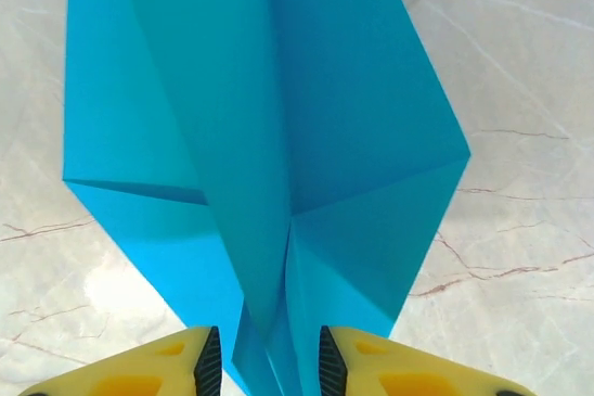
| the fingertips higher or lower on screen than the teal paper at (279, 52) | Lower. |
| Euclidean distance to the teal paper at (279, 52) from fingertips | 7.1 cm. |
